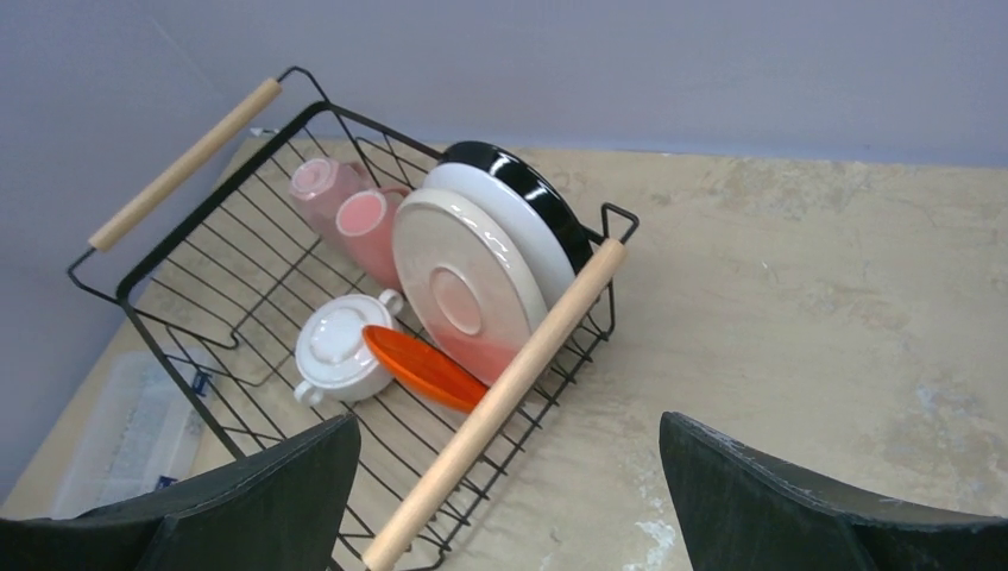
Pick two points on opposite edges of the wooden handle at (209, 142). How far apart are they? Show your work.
Real size: about 24.9 cm
Edge pixels: (95, 247), (277, 82)
Apparent size = sqrt((277 - 95)^2 + (247 - 82)^2) = 246 px
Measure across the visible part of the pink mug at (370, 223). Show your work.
Real size: about 8.9 cm
Edge pixels: (367, 273), (373, 190)
Apparent size = sqrt((373 - 367)^2 + (273 - 190)^2) = 83 px
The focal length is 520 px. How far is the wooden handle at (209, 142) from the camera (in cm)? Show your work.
Distance from the camera = focal length * real size / apparent size = 520 * 24.9 / 246 = 52.6 cm
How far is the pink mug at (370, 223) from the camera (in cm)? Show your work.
Distance from the camera = focal length * real size / apparent size = 520 * 8.9 / 83 = 55.8 cm
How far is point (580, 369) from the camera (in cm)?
52.2
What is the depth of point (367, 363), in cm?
51.0
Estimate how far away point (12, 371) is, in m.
0.642
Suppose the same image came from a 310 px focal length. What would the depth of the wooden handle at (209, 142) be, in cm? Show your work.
Distance from the camera = focal length * real size / apparent size = 310 * 24.9 / 246 = 31.4 cm
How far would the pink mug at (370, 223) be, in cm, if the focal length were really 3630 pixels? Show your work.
Distance from the camera = focal length * real size / apparent size = 3630 * 8.9 / 83 = 389.2 cm
